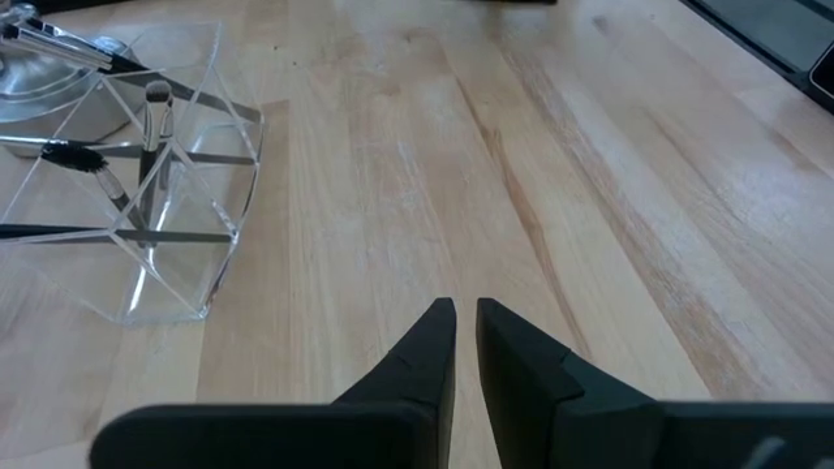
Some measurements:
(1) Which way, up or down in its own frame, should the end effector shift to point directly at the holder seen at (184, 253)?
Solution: Down
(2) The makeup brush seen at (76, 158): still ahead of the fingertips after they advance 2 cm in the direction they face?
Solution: Yes
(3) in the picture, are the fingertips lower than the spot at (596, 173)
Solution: Yes
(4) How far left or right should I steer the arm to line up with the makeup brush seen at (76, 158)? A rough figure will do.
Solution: Left 12 cm
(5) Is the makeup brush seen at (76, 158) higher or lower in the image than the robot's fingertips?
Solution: Higher
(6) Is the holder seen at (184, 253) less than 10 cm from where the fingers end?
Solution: No
